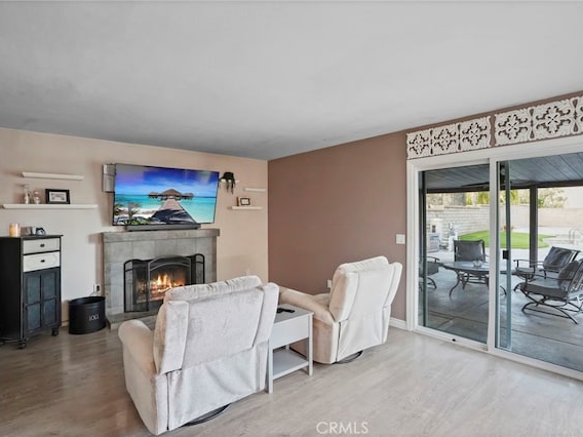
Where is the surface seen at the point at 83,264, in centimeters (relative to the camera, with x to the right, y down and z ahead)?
(-278, 61, 451)

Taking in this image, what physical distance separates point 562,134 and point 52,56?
13.3 ft

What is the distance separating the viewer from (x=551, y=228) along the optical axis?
3080mm

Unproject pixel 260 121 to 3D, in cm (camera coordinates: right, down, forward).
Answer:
(-35, -110, 371)

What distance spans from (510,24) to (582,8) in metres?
0.32

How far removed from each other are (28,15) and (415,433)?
10.9ft

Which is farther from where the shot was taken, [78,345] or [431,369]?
[78,345]

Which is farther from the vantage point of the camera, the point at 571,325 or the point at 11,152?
the point at 11,152

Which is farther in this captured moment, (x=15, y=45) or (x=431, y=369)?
(x=431, y=369)

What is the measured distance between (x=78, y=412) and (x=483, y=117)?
4.41 meters

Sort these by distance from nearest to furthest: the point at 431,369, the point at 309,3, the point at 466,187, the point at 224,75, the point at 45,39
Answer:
the point at 309,3 → the point at 45,39 → the point at 224,75 → the point at 431,369 → the point at 466,187

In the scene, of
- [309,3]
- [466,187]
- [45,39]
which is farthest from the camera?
[466,187]

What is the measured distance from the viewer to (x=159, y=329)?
204 cm

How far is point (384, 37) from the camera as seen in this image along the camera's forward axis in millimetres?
1936

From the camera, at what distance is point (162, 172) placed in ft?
15.8

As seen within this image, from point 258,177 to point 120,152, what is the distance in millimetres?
2298

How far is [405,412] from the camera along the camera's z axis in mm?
2330

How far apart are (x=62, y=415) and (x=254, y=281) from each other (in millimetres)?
1654

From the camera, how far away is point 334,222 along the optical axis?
16.3 ft

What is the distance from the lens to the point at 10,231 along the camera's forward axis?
3849 millimetres

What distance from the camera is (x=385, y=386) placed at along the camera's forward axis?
2.69 metres

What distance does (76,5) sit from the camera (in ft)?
5.54

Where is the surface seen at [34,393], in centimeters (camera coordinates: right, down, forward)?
(-207, 141, 273)
